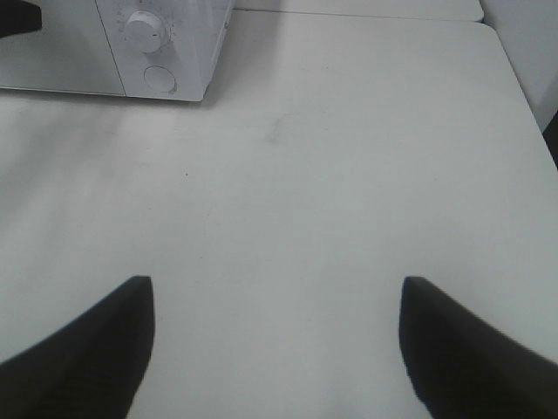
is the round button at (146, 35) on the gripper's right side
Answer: no
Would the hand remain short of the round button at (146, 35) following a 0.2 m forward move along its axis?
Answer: yes
